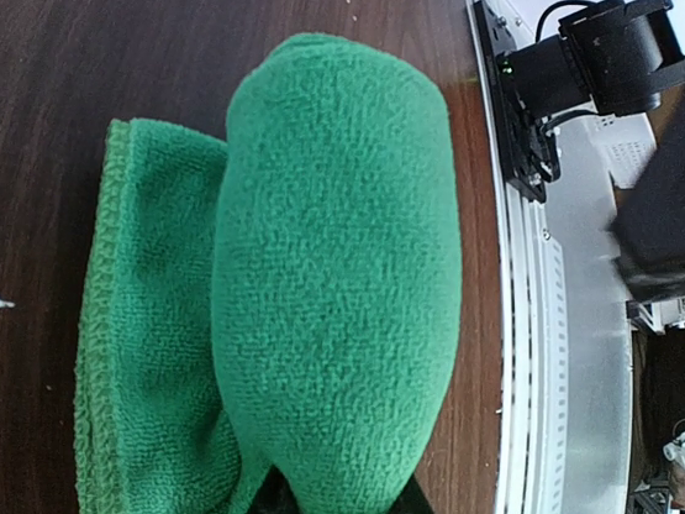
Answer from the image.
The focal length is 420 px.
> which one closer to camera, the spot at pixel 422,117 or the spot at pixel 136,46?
the spot at pixel 422,117
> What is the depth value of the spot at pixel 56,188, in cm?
8.9 centimeters
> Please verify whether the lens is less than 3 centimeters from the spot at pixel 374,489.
no
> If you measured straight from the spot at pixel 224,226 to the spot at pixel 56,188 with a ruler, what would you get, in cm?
5.5 centimeters
